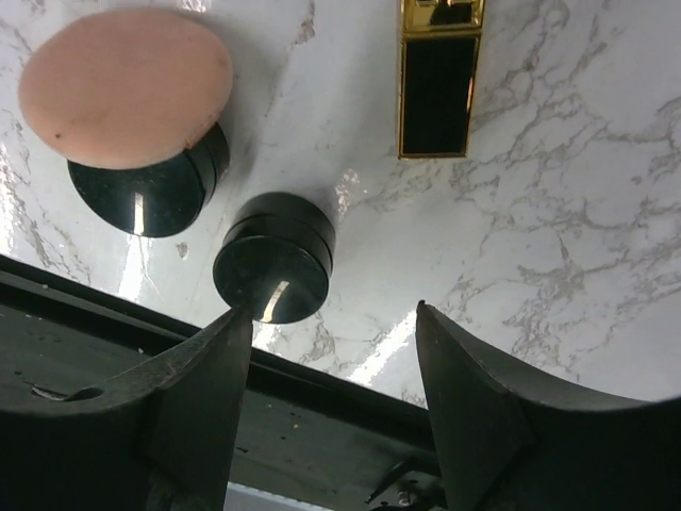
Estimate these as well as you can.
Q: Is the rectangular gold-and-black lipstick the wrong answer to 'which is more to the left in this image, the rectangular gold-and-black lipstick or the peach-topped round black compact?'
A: yes
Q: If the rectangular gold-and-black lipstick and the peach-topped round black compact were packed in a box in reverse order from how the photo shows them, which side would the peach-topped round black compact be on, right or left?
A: right
